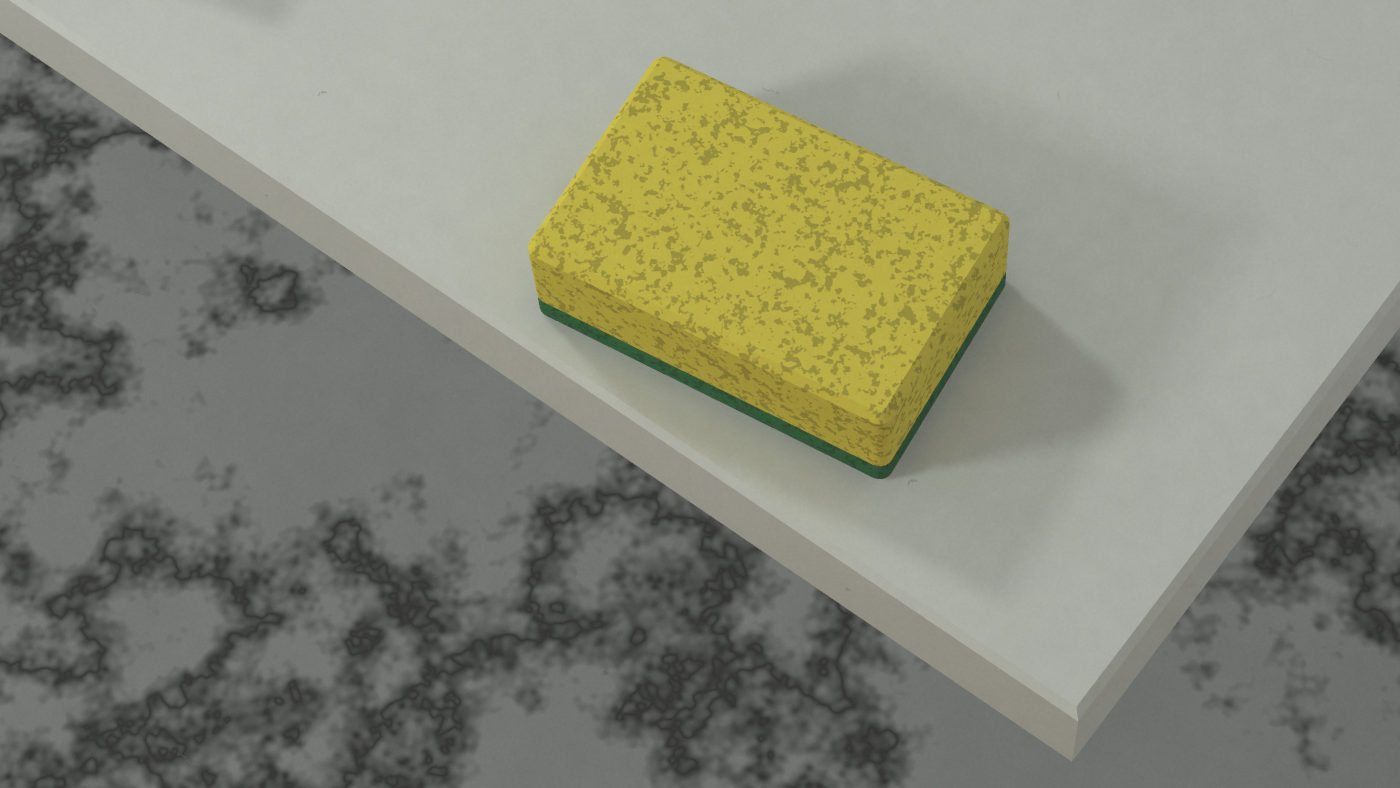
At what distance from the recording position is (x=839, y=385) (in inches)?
28.18

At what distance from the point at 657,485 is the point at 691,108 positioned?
33.47 inches

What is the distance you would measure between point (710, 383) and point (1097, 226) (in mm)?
105

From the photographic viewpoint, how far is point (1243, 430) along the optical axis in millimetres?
741

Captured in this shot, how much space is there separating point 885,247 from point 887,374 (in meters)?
0.03

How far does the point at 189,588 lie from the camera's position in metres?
1.58

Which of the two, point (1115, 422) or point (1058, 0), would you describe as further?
point (1058, 0)

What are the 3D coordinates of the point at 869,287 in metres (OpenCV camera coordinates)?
(0.039, -0.025, 0.727)

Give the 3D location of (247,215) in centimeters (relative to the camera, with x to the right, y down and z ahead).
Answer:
(-24.2, -9.5, 167.9)

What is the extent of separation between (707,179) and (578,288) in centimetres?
4.0

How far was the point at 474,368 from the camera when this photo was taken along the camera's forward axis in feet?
5.35

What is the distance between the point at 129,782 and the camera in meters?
1.53

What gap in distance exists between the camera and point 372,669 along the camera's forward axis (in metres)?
1.56

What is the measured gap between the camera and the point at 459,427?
1.61 metres

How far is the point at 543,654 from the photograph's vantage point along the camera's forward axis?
5.101 ft
